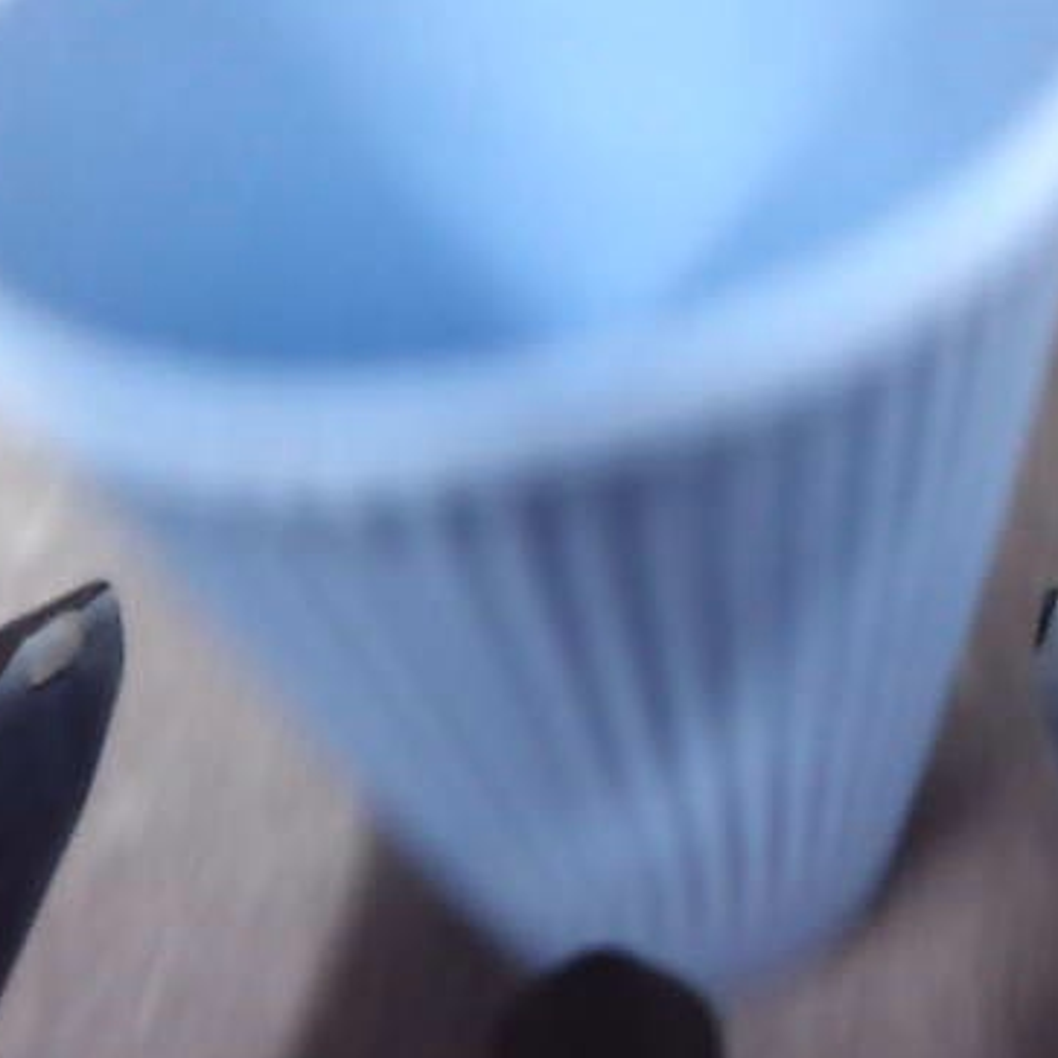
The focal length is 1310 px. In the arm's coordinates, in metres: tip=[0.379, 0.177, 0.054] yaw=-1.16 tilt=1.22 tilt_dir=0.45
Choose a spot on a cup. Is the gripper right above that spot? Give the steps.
Cup: at (537, 313)
Going straight down, the gripper lands at: (621, 818)
Gap right in the image ~ -0.003 m
Gap up in the image ~ 0.031 m
Image right, in the arm's axes = (cos(yaw), sin(yaw)) = (cos(-1.16), sin(-1.16)) = (0.399, -0.917)
Image up, in the arm's axes = (-sin(yaw), cos(yaw)) = (0.917, 0.399)
Move = gap right * image right + gap up * image up = -0.003 * (0.399, -0.917) + 0.031 * (0.917, 0.399) = (0.027, 0.015) m
Goal = tip + move = (0.379, 0.177) + (0.027, 0.015) = (0.406, 0.192) m
Length of the move = sqrt(0.027**2 + 0.015**2) = 0.031 m
Lined up (within 0.02 m)? 0.031 >= 0.02, so no
